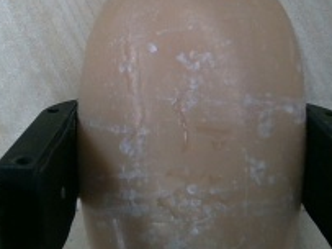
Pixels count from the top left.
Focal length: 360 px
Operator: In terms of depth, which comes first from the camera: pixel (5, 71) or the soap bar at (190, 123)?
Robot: soap bar at (190, 123)
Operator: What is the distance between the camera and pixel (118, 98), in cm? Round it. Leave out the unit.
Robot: 7
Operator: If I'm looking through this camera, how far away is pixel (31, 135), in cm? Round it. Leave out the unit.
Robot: 7
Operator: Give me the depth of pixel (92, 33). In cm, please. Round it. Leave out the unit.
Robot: 8
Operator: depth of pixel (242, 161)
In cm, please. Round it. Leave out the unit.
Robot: 7
